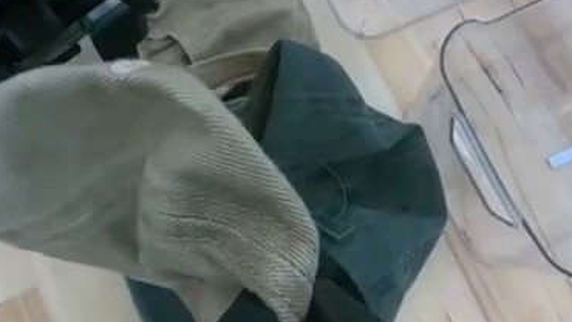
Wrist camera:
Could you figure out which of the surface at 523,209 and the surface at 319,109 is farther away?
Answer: The surface at 523,209 is deeper.
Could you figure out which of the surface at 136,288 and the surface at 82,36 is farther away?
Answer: The surface at 136,288 is deeper.
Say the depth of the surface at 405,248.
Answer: Estimated at 34.9 centimetres.
